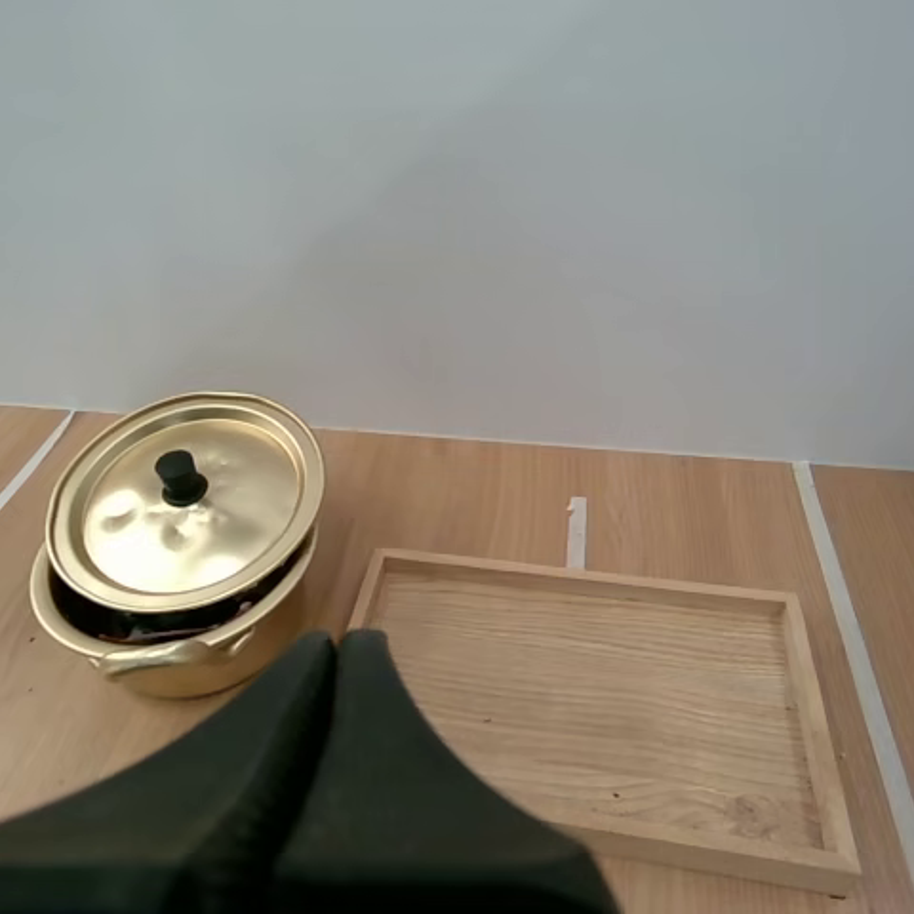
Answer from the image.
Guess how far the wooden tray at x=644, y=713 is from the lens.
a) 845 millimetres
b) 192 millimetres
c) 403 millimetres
c) 403 millimetres
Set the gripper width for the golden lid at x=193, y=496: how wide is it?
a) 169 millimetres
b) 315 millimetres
a) 169 millimetres
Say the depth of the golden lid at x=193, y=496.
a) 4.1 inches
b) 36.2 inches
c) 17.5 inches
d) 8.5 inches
c) 17.5 inches
